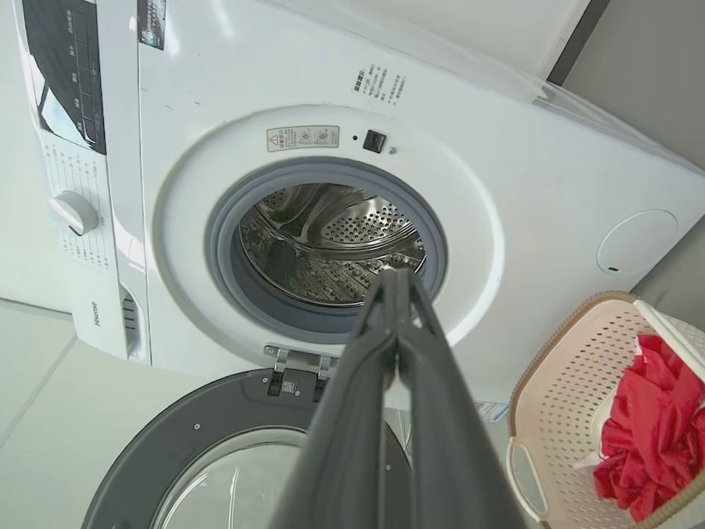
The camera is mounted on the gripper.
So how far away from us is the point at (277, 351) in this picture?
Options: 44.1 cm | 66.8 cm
66.8 cm
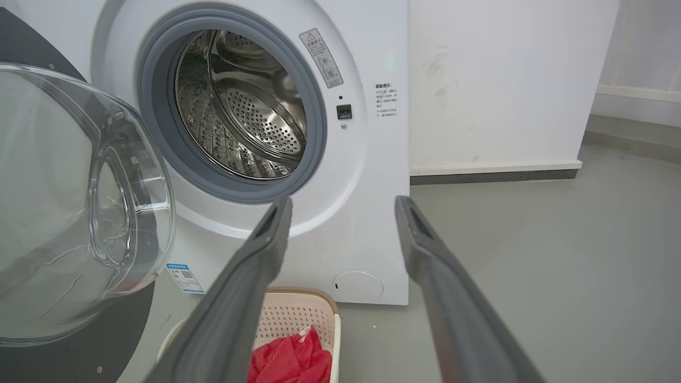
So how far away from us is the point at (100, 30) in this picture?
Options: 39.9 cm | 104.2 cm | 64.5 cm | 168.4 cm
39.9 cm
